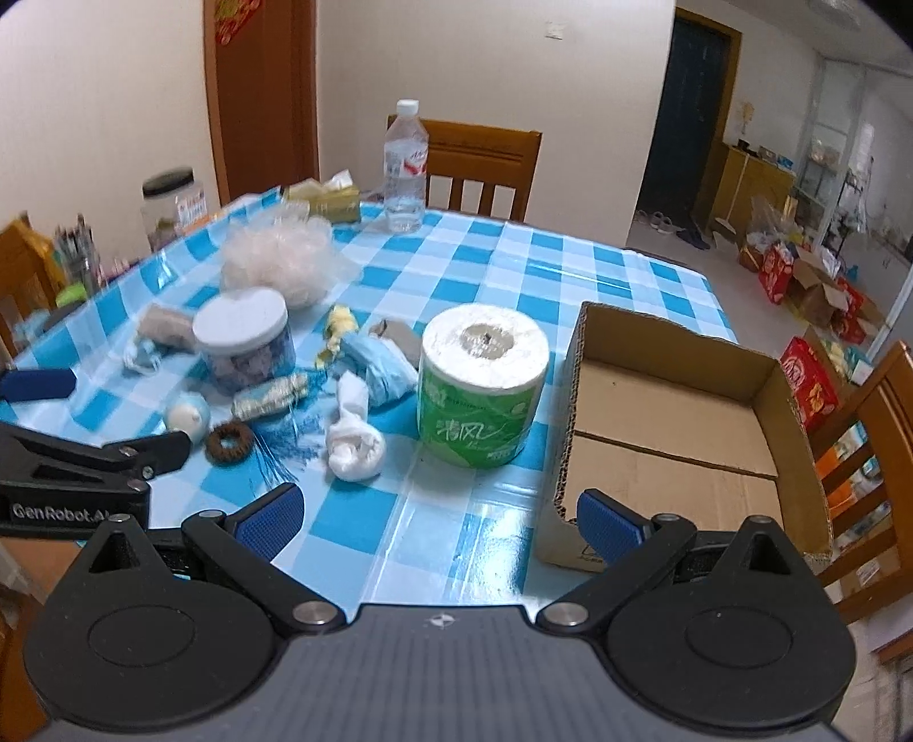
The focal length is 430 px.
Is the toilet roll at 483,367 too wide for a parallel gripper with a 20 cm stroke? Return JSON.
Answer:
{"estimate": false}
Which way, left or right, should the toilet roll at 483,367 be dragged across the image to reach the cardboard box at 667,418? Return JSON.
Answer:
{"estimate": "right"}
